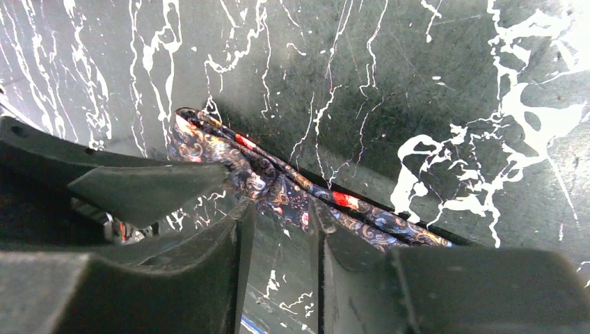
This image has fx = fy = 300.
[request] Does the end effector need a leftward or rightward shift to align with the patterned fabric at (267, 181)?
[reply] left
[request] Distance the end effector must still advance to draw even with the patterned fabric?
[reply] around 4.9 centimetres
